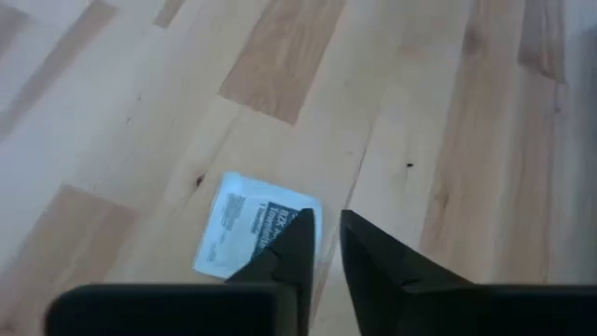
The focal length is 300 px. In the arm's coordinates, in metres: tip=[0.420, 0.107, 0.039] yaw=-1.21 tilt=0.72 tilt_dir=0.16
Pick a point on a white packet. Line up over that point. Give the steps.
White packet: at (256, 206)
Spot straight below the gripper: (306, 237)
Error right in the image ≈ -0.025 m
Error up in the image ≈ 0.015 m
Image right, in the arm's axes = (cos(yaw), sin(yaw)) = (cos(-1.21), sin(-1.21)) = (0.353, -0.936)
Image up, in the arm's axes = (-sin(yaw), cos(yaw)) = (0.936, 0.353)
Move = error right × image right + error up × image up = -0.025 × (0.353, -0.936) + 0.015 × (0.936, 0.353) = (0.005, 0.029) m
Target = tip + move = (0.420, 0.107) + (0.005, 0.029) = (0.425, 0.136) m
Distance to move = √(0.005² + 0.029²) = 0.029 m
Lined up already (within 0.02 m)? 0.029 ≥ 0.02, so no
